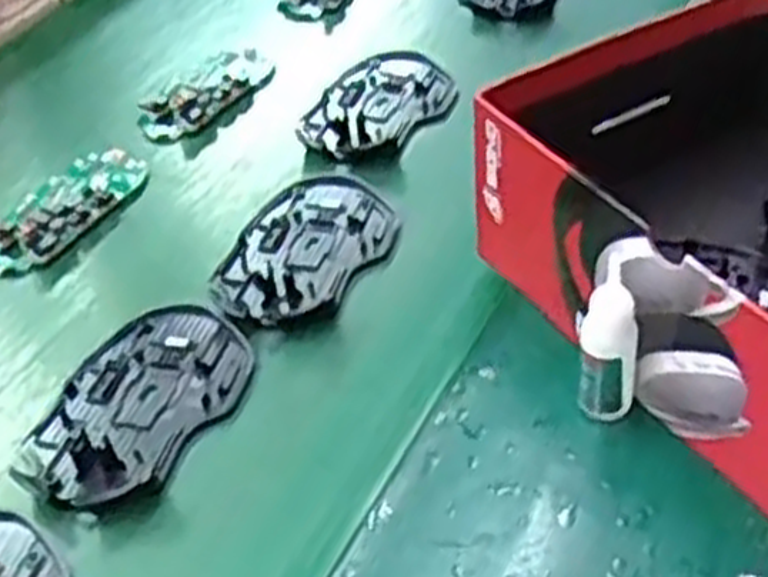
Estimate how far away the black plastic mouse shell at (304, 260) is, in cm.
53.2
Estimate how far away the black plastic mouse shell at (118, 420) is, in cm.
45.4
